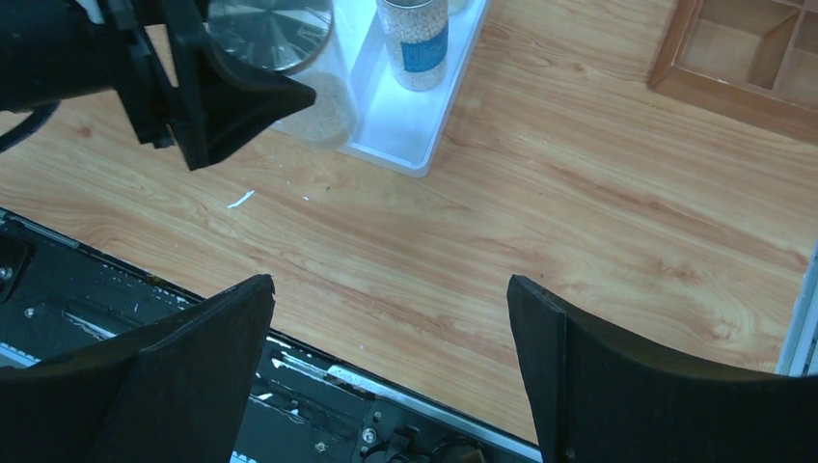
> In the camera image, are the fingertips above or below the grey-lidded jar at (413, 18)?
below
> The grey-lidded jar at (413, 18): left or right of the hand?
right
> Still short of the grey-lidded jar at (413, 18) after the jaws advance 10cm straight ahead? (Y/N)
Y
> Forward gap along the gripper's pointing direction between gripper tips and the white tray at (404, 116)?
11.4in
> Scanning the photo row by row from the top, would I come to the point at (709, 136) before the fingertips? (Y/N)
Y
